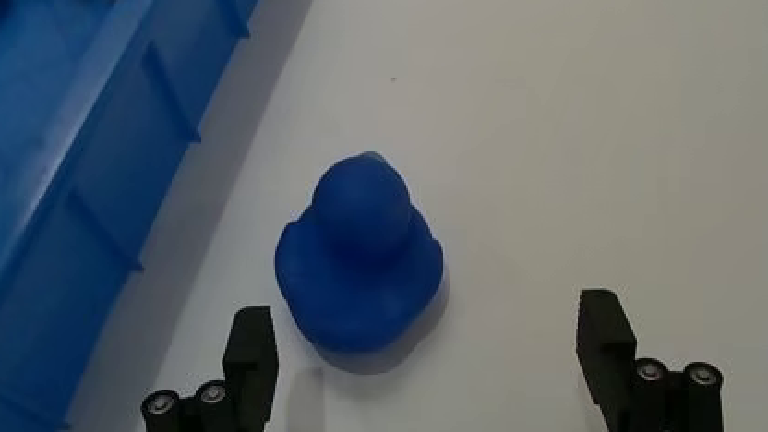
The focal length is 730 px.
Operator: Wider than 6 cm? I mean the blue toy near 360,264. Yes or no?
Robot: No
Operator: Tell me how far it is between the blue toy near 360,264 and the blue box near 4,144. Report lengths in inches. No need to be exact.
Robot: Straight line: 5 in.
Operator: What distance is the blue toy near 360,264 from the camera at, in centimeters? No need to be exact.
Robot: It's 19 cm away.
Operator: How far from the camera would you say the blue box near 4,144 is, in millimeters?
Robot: Maybe 244 mm.
